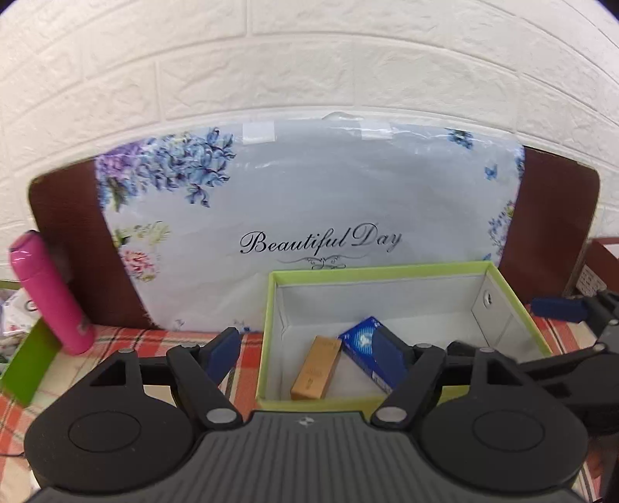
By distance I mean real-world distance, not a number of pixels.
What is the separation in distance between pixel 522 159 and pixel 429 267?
177mm

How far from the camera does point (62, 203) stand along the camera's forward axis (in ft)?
0.870

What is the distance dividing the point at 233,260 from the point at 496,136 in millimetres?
333

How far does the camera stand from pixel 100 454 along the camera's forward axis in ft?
0.123

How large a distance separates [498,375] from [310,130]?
0.236 meters

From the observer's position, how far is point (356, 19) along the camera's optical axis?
19.5cm

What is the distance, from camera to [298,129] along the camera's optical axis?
241 mm

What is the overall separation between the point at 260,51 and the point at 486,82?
0.787 feet

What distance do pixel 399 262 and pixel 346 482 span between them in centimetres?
29.7

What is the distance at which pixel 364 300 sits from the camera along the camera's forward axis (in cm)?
34.2

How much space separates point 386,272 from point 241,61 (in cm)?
27.2

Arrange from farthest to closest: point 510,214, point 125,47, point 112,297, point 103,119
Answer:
point 112,297, point 510,214, point 103,119, point 125,47

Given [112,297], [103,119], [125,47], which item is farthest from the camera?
[112,297]

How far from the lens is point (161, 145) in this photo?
0.792 ft

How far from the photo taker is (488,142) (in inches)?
9.53

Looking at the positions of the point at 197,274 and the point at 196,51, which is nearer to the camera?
the point at 196,51

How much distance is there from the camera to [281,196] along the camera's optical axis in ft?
0.892

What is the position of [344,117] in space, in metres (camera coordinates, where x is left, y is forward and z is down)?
(-0.037, 0.244, -0.136)

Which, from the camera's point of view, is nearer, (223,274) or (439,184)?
(439,184)

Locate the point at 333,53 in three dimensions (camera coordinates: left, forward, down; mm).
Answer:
(-26, 217, -195)

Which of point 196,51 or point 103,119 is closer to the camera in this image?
point 196,51

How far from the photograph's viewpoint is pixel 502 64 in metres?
0.205

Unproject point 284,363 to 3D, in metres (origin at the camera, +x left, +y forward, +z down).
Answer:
(0.025, 0.321, 0.118)
